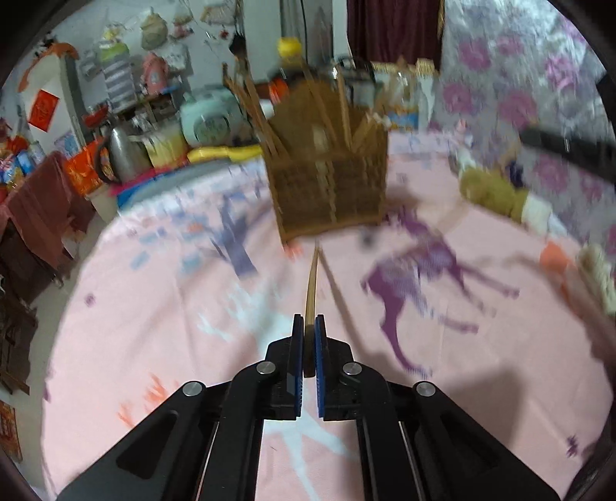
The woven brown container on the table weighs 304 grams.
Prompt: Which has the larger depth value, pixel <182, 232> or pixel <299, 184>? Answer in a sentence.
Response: Of pixel <182, 232> and pixel <299, 184>, the one with the larger depth is pixel <182, 232>.

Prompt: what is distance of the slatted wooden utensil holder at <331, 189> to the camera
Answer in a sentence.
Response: As far as I can tell, the slatted wooden utensil holder at <331, 189> is 269 millimetres from the camera.

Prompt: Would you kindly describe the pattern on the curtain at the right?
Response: It has pinkish-purple flowers on a pale grey background.

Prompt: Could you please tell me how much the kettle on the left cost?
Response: I'm sorry, but the photo can't show what the kettle cost.

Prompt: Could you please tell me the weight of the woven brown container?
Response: 304 grams.

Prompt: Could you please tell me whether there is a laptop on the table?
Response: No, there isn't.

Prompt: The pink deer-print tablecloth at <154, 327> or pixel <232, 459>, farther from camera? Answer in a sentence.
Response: In this photo, of the pink deer-print tablecloth at <154, 327> and pixel <232, 459>, the more distant one is the pink deer-print tablecloth at <154, 327>.

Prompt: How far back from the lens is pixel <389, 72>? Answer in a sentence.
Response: The z-distance from the camera to pixel <389, 72> is 681 millimetres.

